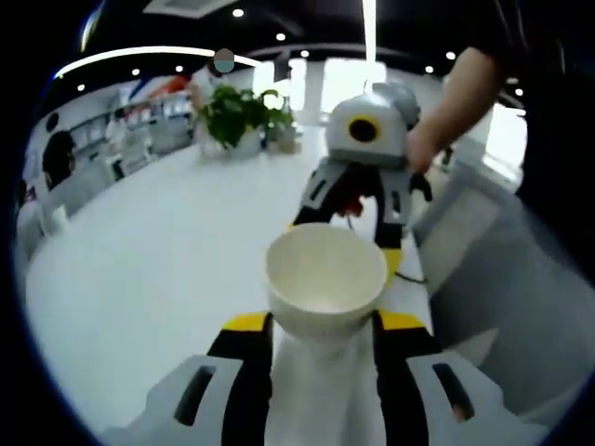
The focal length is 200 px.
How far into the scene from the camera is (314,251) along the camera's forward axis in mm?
137

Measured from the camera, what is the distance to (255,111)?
60.0 centimetres

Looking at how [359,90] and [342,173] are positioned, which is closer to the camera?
[342,173]

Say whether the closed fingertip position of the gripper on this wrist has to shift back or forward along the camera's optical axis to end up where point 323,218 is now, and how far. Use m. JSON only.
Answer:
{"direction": "forward", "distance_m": 0.065}

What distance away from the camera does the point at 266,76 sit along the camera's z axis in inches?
156.47

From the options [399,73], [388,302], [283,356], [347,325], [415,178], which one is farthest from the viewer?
[399,73]

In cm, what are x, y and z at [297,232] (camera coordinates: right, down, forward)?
(-1.4, 0.3, 13.3)

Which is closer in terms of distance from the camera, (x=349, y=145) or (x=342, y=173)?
(x=349, y=145)

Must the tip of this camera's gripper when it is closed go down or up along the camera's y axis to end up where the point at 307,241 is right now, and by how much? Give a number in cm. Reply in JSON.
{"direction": "up", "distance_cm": 4.2}

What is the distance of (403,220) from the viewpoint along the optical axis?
155 millimetres

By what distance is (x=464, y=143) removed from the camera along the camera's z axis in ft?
6.245

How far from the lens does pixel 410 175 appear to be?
17.6cm

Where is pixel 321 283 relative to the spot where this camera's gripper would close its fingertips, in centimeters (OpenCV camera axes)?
(0.5, -1.2, 1.0)

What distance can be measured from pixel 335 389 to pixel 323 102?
5.295m

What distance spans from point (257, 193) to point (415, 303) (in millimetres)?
388

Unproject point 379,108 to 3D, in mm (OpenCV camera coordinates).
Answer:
(49, -96, 130)

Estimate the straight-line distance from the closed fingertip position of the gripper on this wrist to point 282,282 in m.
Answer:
0.026

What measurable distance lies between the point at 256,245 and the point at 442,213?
1.083 ft

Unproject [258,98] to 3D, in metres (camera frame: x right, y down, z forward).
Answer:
(-0.220, -0.484, 0.591)

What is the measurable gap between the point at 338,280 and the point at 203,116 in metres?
0.788

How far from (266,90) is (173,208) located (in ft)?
1.865

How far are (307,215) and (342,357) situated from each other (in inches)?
5.64

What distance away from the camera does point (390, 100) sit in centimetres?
13.7

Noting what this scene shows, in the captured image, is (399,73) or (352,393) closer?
(352,393)

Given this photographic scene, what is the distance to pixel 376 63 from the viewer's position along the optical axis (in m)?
3.491

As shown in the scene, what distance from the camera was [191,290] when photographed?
207 mm

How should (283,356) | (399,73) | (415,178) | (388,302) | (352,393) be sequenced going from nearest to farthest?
(352,393) → (283,356) → (415,178) → (388,302) → (399,73)
